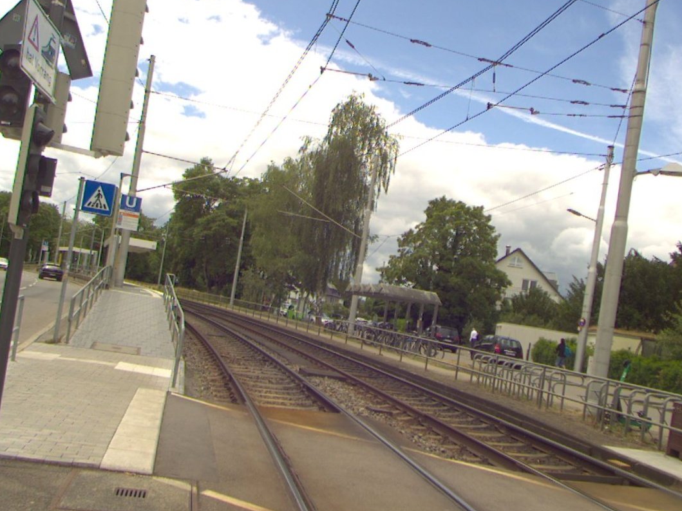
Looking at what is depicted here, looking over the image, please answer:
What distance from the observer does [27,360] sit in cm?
947

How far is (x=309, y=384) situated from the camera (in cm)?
1226

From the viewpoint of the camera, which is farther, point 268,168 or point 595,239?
point 268,168

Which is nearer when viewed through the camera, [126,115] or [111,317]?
[126,115]

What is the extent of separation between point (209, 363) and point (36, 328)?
404 centimetres

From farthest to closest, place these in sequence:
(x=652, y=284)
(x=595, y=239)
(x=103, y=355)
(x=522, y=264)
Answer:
1. (x=522, y=264)
2. (x=652, y=284)
3. (x=595, y=239)
4. (x=103, y=355)

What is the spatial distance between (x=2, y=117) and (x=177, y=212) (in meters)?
74.9

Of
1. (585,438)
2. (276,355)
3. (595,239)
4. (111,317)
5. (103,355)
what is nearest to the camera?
(585,438)

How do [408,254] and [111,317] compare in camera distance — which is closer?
[111,317]

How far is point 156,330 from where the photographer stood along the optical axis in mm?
15907

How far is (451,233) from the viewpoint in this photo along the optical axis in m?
57.2

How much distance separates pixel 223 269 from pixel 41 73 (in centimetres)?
6565

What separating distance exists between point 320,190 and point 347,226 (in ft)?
9.63

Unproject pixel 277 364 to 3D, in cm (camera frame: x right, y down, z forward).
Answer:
(-160, 267, 1595)

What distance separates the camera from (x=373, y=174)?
34.3 metres

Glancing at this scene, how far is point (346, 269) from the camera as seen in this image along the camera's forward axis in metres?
40.5

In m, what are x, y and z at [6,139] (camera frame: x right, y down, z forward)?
(-2.56, -0.85, 4.88)

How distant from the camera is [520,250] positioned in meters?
68.2

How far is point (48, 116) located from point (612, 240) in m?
11.6

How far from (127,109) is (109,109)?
0.46ft

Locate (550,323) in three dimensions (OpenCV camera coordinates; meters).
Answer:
(17.09, 5.36, 51.98)

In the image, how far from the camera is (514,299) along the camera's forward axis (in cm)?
6046

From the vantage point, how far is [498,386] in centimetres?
1762
